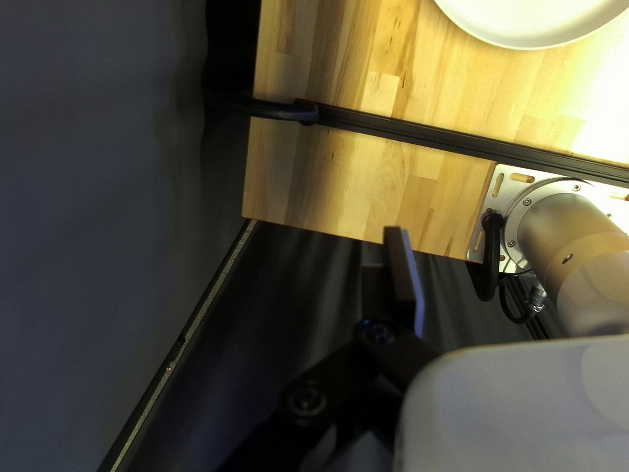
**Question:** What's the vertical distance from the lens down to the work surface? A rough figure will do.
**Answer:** Around 527 mm

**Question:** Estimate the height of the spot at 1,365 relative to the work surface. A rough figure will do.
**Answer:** Around 260 mm

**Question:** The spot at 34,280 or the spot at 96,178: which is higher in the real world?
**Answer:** The spot at 34,280

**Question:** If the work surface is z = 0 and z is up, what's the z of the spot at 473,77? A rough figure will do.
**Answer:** Around 0 mm

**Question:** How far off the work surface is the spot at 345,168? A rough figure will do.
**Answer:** Around 0 mm

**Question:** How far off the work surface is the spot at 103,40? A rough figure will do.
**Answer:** Around 106 mm

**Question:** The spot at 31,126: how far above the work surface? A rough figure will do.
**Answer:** Around 200 mm

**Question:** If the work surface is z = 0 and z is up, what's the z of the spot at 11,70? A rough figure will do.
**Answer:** Around 212 mm

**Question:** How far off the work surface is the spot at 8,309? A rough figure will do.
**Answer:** Around 244 mm

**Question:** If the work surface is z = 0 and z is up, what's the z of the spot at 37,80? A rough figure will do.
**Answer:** Around 188 mm

